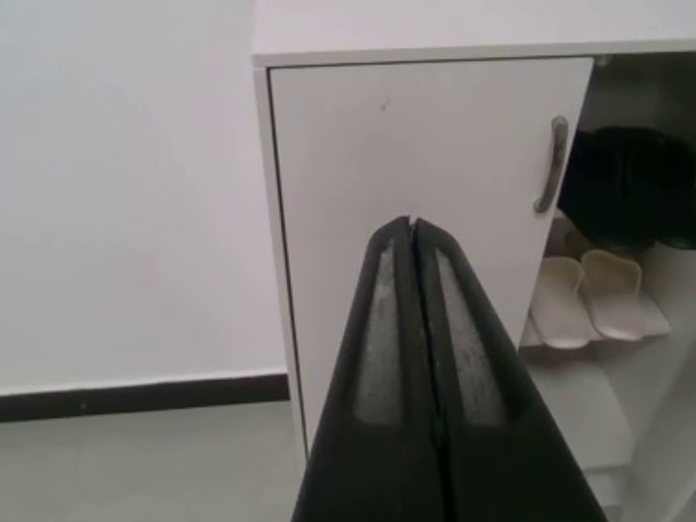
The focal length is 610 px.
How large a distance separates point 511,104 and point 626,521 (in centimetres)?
70.3

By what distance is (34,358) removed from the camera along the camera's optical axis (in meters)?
0.93

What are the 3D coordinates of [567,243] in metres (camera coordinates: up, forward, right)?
(0.024, 0.817, 0.296)

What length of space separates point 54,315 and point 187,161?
1.085 ft

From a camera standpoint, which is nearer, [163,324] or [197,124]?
[197,124]

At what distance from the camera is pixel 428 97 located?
422 millimetres

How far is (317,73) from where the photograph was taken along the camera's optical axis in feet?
1.31

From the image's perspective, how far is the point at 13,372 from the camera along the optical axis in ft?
3.10

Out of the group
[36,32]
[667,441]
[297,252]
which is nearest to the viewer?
[297,252]

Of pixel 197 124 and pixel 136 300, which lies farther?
pixel 136 300

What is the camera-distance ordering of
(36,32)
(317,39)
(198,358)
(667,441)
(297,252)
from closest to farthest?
(317,39) < (297,252) < (36,32) < (667,441) < (198,358)

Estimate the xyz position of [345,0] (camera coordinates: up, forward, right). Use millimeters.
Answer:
(197, 464, -2)

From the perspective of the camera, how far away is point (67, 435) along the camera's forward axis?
3.251ft

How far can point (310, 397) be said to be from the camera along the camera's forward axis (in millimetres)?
618

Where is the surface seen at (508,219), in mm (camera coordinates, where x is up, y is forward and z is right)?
(35, 506, 133)

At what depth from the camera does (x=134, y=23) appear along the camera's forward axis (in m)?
0.63

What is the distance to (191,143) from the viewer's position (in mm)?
717

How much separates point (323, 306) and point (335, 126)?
177 millimetres

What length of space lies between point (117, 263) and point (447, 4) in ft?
1.86

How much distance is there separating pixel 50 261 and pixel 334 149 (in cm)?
54.1

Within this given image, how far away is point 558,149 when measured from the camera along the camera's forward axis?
45.8 centimetres

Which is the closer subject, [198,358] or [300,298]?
[300,298]

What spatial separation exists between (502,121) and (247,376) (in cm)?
68.5
